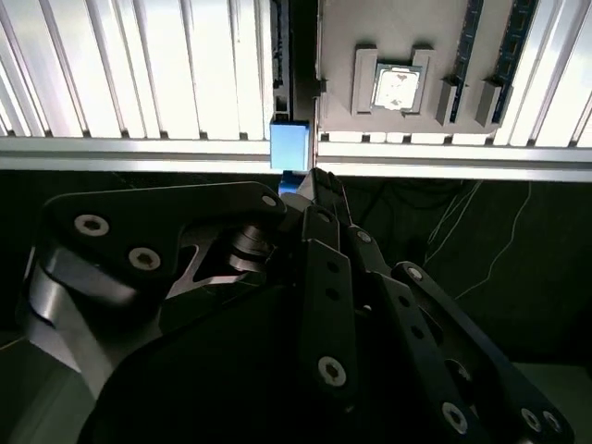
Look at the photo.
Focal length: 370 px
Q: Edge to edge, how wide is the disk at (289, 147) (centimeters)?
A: about 2.0 cm
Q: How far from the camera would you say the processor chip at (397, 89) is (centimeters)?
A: about 30.9 cm
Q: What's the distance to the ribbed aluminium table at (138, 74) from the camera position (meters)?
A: about 0.329 m
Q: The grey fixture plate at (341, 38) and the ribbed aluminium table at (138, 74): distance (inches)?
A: about 7.2 in
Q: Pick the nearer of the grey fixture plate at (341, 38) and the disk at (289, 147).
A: the disk
